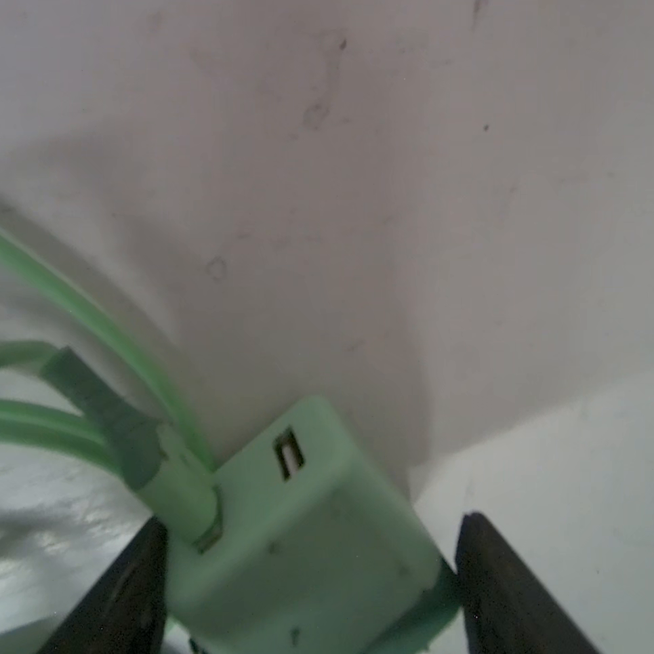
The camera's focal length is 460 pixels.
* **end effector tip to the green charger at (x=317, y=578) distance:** 1.6 cm.
